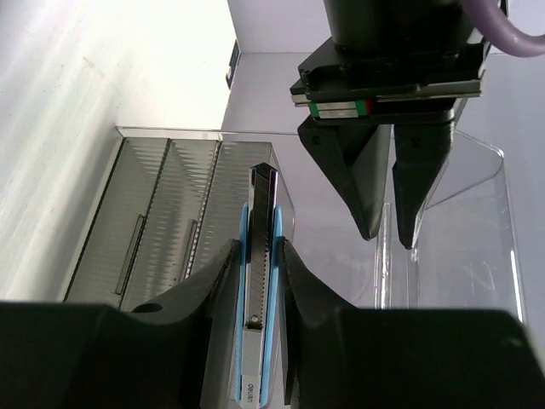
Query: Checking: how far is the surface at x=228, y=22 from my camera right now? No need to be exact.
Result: Relative to the camera, the surface at x=228, y=22 sits at a depth of 63 cm.
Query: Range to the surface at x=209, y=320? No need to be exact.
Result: The camera sees the surface at x=209, y=320 at a depth of 6 cm.
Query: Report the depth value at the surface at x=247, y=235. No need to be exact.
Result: The surface at x=247, y=235 is at a depth of 14 cm.
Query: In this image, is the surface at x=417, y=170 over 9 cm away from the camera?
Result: yes
